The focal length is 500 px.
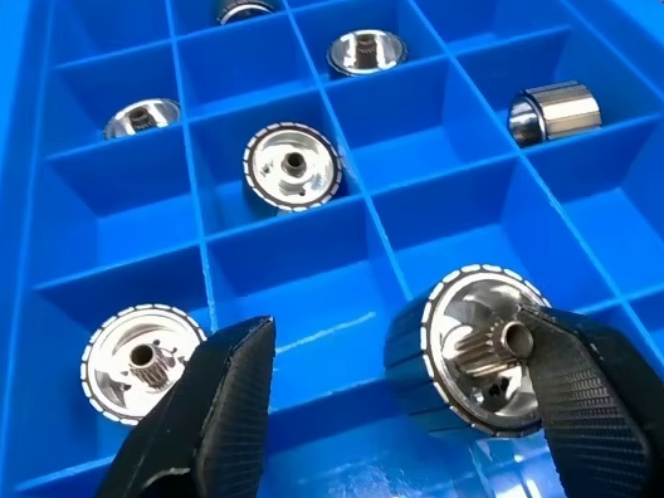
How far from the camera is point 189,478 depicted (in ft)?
0.201

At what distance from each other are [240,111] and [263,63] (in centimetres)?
5.5

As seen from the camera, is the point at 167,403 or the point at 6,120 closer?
the point at 167,403

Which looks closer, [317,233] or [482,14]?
[317,233]

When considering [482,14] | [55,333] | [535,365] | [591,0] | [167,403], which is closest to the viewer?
[167,403]

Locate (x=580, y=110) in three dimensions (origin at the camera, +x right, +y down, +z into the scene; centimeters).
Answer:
(8.5, -4.8, 16.7)

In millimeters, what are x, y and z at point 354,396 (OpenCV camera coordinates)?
(6, 38, 126)

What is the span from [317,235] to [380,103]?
2.71 inches

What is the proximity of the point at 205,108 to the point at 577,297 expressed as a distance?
6.96 inches

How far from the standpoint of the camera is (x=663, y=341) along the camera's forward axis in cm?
14.9

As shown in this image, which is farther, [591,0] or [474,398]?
[591,0]

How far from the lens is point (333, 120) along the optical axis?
0.580 feet

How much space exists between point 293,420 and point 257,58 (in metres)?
0.165

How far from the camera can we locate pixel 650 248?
0.169 meters

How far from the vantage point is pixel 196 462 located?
0.062 m

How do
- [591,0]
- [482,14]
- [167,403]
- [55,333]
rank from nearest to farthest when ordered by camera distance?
[167,403] → [55,333] → [591,0] → [482,14]

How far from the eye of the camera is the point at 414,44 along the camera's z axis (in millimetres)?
216

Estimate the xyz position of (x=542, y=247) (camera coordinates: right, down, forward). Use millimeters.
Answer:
(67, 0, 154)

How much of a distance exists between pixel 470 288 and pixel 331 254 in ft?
0.216

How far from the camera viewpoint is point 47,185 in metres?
0.171

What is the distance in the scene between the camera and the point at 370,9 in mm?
223

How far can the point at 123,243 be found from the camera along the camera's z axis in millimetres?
194

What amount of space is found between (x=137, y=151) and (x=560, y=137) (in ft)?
0.496
